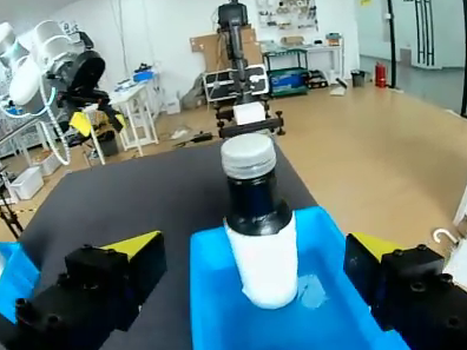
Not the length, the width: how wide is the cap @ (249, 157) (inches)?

Maybe 1.4 in.

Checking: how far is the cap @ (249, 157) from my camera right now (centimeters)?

Its depth is about 17.0 cm.

